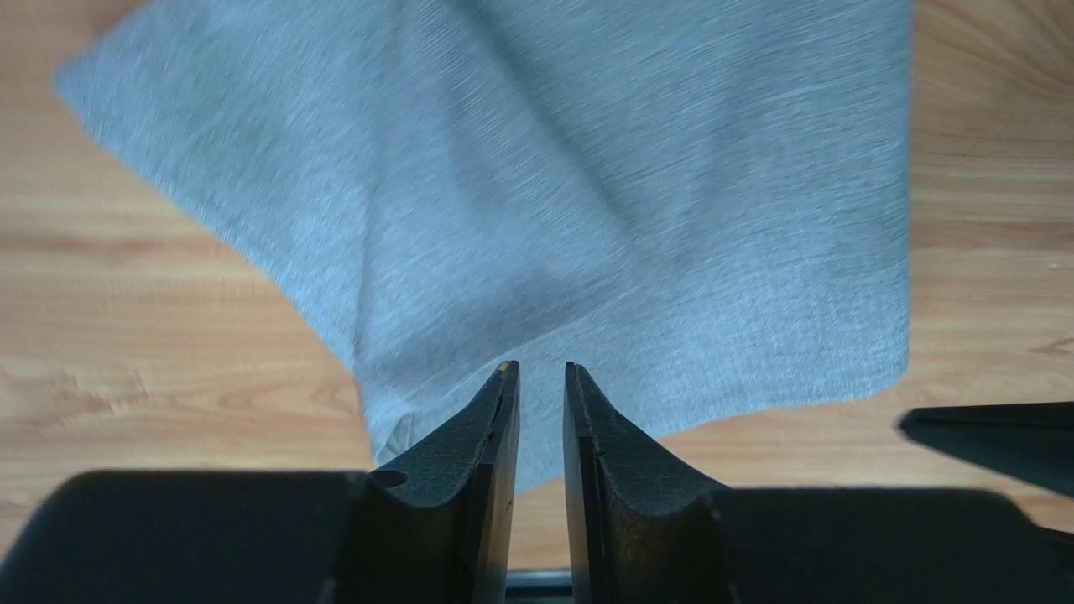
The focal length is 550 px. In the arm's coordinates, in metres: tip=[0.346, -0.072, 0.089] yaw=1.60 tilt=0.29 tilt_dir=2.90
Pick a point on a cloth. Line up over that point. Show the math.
Cloth: pixel (546, 183)
Going straight down, the gripper lands at: (528, 242)
Offset right in the image ~ 0.007 m
Offset up in the image ~ 0.024 m
Image right, in the arm's axes = (cos(yaw), sin(yaw)) = (cos(1.60), sin(1.60)) = (-0.029, 1.000)
Image up, in the arm's axes = (-sin(yaw), cos(yaw)) = (-1.000, -0.029)
Move = offset right * image right + offset up * image up = 0.007 * (-0.029, 1.000) + 0.024 * (-1.000, -0.029) = (-0.024, 0.006) m
New position = tip + move = (0.346, -0.072) + (-0.024, 0.006) = (0.322, -0.066) m
Distance to move = sqrt((-0.024)**2 + 0.006**2) = 0.025 m
Lined up already (within 0.02 m)? 0.025 >= 0.02, so no
